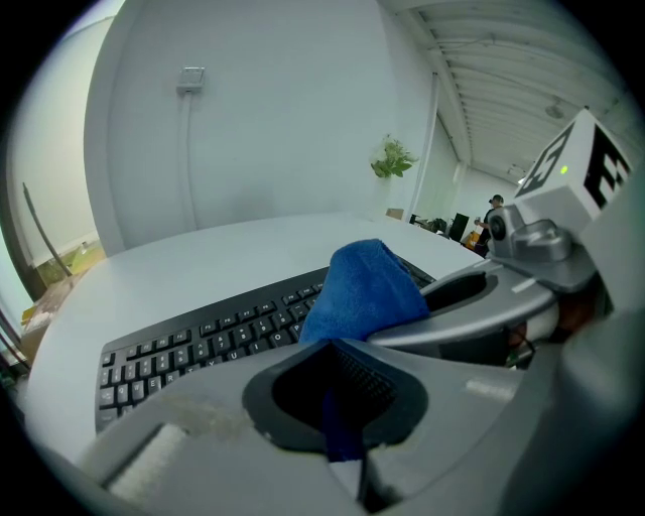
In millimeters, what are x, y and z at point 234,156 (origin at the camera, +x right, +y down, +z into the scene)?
(-327, -369, 426)

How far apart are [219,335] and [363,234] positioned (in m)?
0.41

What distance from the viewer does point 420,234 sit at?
20.65 inches

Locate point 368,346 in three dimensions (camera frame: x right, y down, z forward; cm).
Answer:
(2.7, 5.6, 9.0)

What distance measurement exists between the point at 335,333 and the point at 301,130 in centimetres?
73.7

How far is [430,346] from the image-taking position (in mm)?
56

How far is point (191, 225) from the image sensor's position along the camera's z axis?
1.423 ft

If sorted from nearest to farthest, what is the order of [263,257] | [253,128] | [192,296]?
[192,296]
[263,257]
[253,128]

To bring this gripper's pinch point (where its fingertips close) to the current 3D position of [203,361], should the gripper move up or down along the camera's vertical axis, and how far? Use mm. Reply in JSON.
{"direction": "down", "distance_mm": 46}

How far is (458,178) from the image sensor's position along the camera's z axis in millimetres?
2999

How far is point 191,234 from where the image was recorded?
34.4 cm

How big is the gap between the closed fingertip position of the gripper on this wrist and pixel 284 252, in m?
0.23

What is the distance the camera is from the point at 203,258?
25.4 cm

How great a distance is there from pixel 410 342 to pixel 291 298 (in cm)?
13.3

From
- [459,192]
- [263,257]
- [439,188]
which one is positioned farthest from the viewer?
[459,192]

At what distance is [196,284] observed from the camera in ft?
0.63

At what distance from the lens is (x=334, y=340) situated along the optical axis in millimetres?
100

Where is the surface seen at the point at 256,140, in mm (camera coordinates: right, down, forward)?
(-258, -442, 442)

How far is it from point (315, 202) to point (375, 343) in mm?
748

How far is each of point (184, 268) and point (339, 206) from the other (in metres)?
0.78

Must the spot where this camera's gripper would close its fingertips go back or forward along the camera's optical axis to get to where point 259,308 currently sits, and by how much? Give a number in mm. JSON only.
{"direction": "forward", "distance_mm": 44}

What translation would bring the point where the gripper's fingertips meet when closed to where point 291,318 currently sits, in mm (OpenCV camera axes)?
(-44, 6, 37)

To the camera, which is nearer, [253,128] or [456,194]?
[253,128]

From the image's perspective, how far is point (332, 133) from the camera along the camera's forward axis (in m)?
0.60

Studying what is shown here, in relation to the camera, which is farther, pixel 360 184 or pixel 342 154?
pixel 360 184

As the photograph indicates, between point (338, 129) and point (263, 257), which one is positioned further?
point (338, 129)

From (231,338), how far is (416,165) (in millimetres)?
1815
